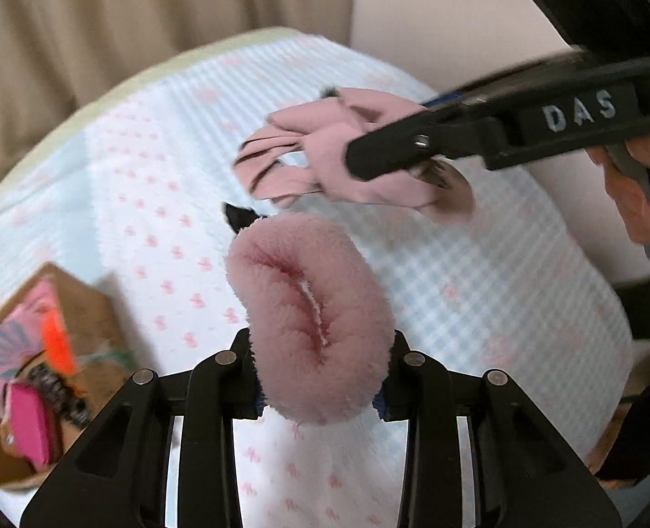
Query: How much farther than the point at x=287, y=287 is the point at x=231, y=310 from the camera? Tell me briefly.
Result: Roughly 15.6 centimeters.
Query: How far would I have to move to get from the point at x=288, y=61 to the point at x=308, y=42 in a straight line? Tell me briefly.
Result: I get 10.4 centimeters.
Query: Find the depth of the point at x=273, y=369. Tell me briefly.
Result: Approximately 7.2 centimeters.
Query: What's the length of the vector from the point at x=231, y=310 to the point at x=122, y=335? Tell me briefly.
Result: Looks like 10.9 centimeters.
Query: depth from camera for the point at x=123, y=341
Tell me briefly.
Result: I'd say 19.4 centimeters.
Query: What's the depth to the point at x=288, y=61? Tell me briefly.
Result: Estimated at 40.7 centimeters.
Query: Need the closer of the point at x=308, y=42 and the point at x=122, y=335 to the camera. Tell me briefly.
Result: The point at x=122, y=335 sits closer.
